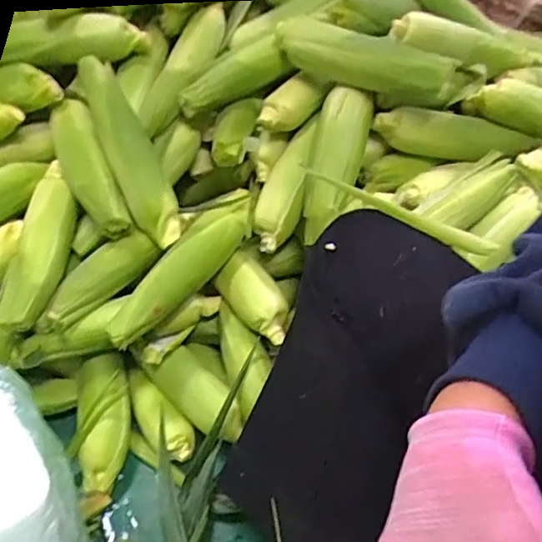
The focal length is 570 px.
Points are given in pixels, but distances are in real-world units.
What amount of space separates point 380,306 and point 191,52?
0.413 m

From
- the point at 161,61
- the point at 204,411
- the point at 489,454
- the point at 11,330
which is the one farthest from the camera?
the point at 161,61

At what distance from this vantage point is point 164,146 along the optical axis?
74.4 centimetres

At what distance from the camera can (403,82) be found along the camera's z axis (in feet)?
2.133

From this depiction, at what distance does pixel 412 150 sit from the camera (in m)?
0.716

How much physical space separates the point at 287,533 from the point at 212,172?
1.488 feet

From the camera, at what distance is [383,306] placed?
506 millimetres

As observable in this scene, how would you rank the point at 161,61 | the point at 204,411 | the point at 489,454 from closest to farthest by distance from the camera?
1. the point at 489,454
2. the point at 204,411
3. the point at 161,61

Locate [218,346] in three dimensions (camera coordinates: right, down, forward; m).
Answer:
(-0.066, 0.096, 0.717)

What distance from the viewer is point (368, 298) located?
20.13 inches

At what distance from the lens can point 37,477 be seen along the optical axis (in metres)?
0.301

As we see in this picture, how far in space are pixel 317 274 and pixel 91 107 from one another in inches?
13.74

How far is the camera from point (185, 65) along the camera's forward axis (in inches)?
28.18

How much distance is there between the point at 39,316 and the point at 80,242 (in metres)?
0.108

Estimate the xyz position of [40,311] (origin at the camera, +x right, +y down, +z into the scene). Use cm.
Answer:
(-24.9, 4.4, 61.0)

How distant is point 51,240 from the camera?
0.640 m

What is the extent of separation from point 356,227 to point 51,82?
42.8 cm

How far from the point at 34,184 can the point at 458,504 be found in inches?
24.33

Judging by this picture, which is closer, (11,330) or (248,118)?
(11,330)

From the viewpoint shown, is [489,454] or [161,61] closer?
[489,454]

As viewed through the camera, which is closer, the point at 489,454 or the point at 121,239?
the point at 489,454

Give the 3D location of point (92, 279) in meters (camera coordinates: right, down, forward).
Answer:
(-0.201, 0.010, 0.635)

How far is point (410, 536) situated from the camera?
0.224 meters
